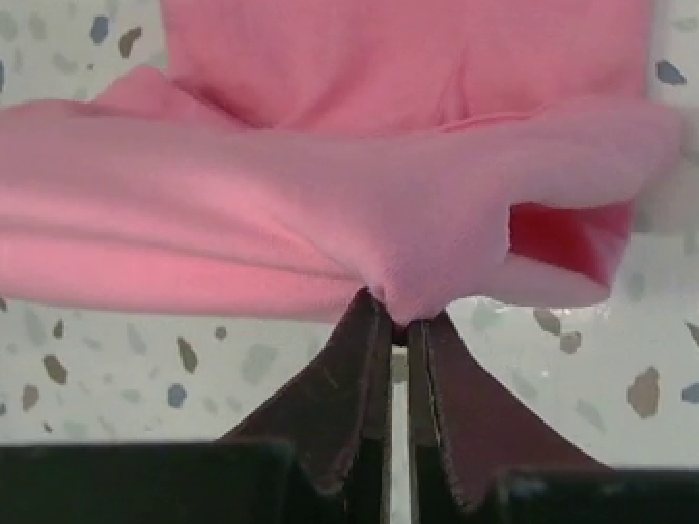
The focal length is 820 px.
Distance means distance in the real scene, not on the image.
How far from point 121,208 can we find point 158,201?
0.037ft

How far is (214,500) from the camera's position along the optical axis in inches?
1.33

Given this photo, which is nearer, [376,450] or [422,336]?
[376,450]

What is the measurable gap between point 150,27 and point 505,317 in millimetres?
225

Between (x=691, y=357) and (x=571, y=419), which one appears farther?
(x=571, y=419)

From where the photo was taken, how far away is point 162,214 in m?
0.179

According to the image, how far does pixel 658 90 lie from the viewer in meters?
0.282

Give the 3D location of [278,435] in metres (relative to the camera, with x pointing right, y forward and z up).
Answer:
(-0.007, 0.082, -0.017)

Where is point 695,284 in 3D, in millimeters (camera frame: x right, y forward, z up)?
(126, 289, -8)

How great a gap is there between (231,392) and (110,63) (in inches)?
7.08

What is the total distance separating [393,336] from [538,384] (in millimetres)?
225

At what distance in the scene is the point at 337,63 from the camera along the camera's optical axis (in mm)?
336

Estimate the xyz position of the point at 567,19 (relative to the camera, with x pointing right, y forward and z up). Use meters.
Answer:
(0.079, 0.285, 0.088)

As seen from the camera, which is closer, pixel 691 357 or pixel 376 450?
pixel 376 450

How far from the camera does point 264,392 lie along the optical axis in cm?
41.2

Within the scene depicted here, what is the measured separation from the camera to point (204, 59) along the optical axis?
1.221 feet

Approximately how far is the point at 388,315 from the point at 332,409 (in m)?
0.039

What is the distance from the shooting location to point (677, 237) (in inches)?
11.38

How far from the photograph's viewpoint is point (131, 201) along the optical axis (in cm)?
18.5

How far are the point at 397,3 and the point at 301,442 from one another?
267 millimetres

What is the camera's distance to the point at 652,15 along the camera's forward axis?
277 millimetres

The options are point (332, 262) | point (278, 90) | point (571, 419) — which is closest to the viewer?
point (332, 262)

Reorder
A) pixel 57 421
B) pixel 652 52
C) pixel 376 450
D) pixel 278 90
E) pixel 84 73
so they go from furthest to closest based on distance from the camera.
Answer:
pixel 57 421
pixel 84 73
pixel 278 90
pixel 652 52
pixel 376 450
